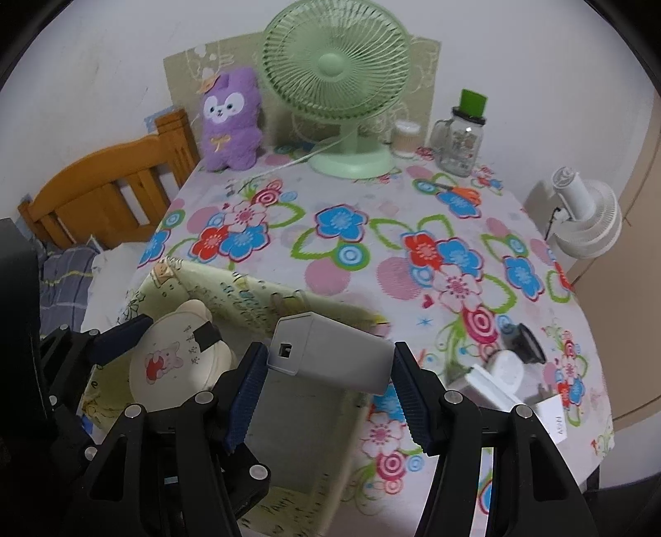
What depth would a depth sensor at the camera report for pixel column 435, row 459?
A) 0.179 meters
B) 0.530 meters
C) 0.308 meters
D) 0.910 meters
A) 0.179 meters
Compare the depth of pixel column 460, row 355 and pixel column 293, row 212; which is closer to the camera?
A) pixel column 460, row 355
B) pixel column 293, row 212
A) pixel column 460, row 355
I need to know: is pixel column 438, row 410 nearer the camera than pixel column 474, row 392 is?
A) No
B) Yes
B) Yes
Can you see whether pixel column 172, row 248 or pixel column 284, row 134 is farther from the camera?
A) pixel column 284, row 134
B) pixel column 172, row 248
A) pixel column 284, row 134
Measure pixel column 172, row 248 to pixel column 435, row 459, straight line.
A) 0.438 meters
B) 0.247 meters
A) 0.438 meters
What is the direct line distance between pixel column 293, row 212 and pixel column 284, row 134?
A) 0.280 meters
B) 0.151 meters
A) 0.280 meters
